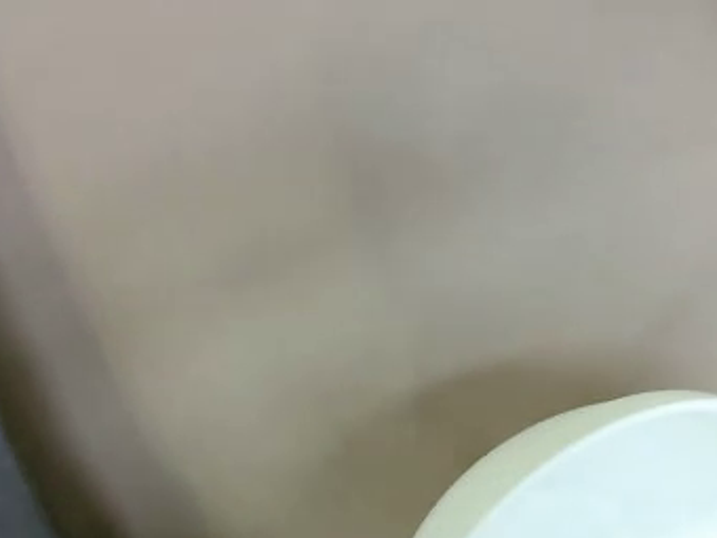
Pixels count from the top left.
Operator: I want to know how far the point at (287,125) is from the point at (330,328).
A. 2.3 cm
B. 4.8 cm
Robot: B. 4.8 cm
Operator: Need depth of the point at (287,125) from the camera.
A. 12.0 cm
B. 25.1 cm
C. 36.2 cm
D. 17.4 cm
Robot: D. 17.4 cm
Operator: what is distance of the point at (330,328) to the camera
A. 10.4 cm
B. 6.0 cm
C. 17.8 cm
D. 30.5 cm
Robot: C. 17.8 cm
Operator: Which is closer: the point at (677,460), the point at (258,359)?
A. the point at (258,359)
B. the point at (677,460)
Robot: B. the point at (677,460)
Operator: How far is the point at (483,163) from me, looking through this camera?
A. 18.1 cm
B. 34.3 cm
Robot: A. 18.1 cm
